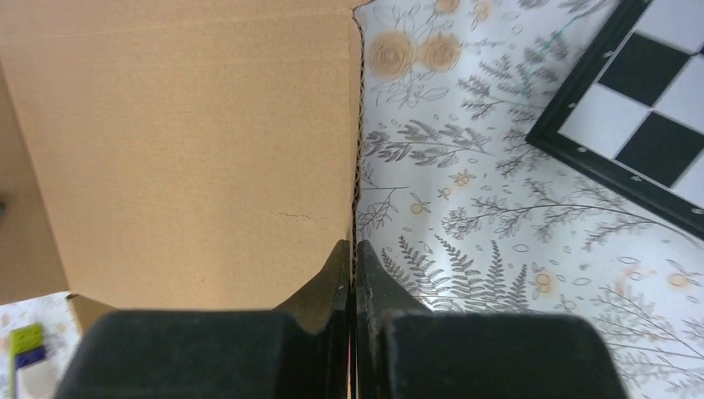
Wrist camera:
Who is nearer to the camera, the point at (335, 189) or the point at (625, 269)? the point at (335, 189)
Who is nearer to the camera, the point at (579, 194) or the point at (226, 256)? the point at (226, 256)
What's the depth of the point at (17, 60) in this frame? In mm, please. 224 mm
Give me the depth of the point at (572, 173). In mm, please. 250 mm
How far back from the lens is the point at (90, 174)? In mm, please. 226 mm
Please estimate how far the point at (579, 194) lies from the point at (572, 173). In mm, please. 15 mm
